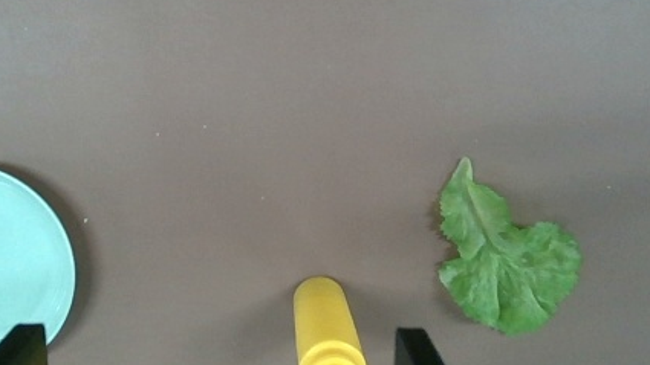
From the green lettuce leaf, is the yellow squeeze bottle down or up in the frame?
down
Using the green lettuce leaf as the anchor, say whether the yellow squeeze bottle is right or left of it in the image.
left
